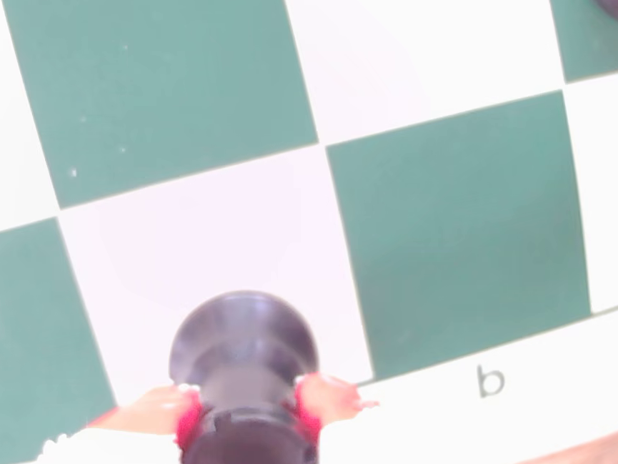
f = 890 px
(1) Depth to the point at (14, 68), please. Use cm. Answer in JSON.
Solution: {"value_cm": 10.9}
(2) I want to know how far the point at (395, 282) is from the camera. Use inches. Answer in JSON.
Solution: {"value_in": 4.9}
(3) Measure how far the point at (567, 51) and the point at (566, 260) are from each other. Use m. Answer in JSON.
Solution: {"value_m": 0.031}
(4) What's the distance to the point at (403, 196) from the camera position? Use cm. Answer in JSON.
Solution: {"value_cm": 12.1}
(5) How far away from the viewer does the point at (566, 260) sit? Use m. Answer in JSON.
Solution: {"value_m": 0.127}
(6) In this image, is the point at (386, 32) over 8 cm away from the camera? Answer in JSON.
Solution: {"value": true}
